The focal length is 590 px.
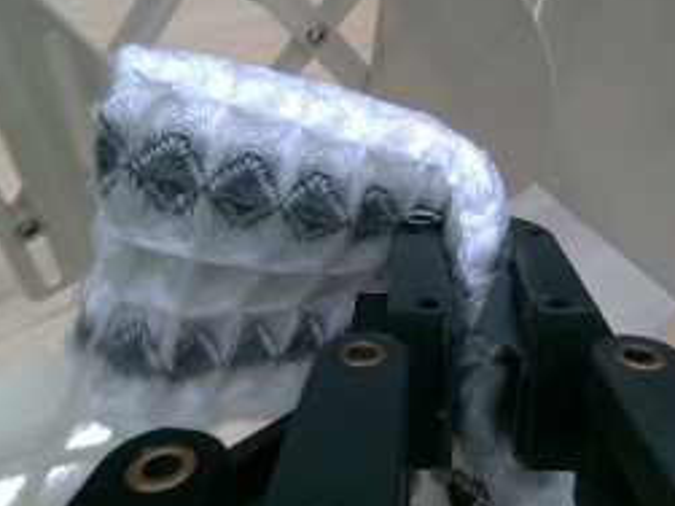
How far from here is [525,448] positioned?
7.8 centimetres

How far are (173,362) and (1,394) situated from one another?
0.156m

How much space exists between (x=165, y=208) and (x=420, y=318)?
4.8 centimetres

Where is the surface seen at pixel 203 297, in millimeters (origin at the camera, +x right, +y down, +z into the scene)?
(-24, 8, 110)

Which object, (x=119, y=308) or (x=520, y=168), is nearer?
(x=119, y=308)

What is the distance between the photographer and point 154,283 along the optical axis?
0.352 ft

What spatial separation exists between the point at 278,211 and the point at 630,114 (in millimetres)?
235

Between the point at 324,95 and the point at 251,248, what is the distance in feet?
0.098

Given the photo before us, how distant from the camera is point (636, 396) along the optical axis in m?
0.060

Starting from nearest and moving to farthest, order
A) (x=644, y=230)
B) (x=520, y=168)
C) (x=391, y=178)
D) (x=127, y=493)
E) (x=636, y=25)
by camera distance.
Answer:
(x=127, y=493), (x=391, y=178), (x=520, y=168), (x=636, y=25), (x=644, y=230)

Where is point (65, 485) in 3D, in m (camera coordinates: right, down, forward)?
(-0.093, 0.081, 0.220)

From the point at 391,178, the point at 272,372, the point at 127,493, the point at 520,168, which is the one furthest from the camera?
the point at 520,168

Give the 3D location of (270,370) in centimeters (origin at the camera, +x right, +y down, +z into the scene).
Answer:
(-1.4, 2.6, 13.2)

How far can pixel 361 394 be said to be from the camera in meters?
0.066

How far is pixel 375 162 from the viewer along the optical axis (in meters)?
0.102

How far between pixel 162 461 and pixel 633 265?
0.303 metres

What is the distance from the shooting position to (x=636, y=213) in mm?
290

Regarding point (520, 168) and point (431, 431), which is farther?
point (520, 168)

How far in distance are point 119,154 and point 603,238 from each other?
11.25 inches

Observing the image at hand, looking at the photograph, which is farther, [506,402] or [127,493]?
[506,402]

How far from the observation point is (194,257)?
0.104 metres

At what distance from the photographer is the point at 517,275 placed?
0.088 metres

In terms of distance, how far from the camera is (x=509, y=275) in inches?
3.71
